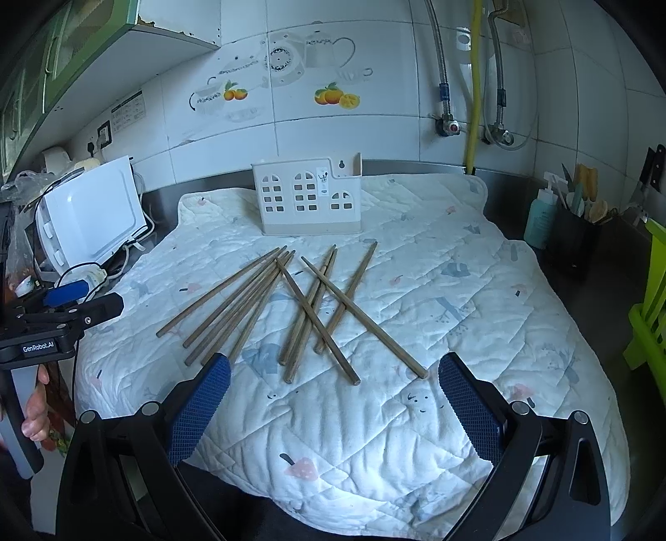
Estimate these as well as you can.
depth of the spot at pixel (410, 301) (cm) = 29
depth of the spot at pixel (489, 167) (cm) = 49
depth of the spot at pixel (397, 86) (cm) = 42
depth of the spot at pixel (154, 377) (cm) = 21
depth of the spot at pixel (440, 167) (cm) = 50
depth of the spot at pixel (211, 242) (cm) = 48
